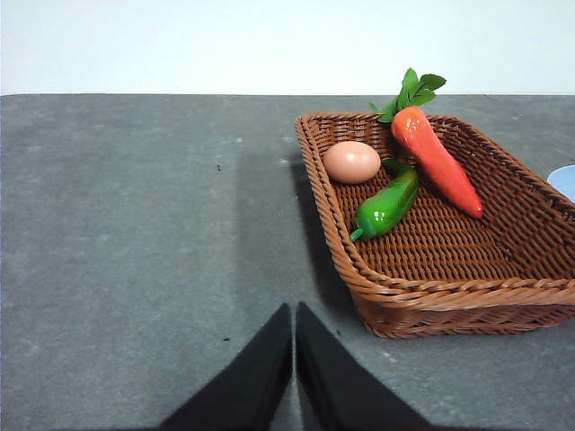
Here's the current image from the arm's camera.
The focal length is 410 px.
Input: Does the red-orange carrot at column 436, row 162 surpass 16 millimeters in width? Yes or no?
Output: yes
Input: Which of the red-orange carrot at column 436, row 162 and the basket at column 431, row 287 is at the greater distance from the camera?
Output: the red-orange carrot
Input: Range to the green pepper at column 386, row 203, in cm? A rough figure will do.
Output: 34 centimeters
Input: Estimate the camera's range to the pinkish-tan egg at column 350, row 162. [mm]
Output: 404 millimeters
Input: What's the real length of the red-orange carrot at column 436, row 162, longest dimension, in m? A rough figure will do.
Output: 0.13 meters
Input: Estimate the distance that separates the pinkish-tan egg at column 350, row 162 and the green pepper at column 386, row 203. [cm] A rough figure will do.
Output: 8 centimeters
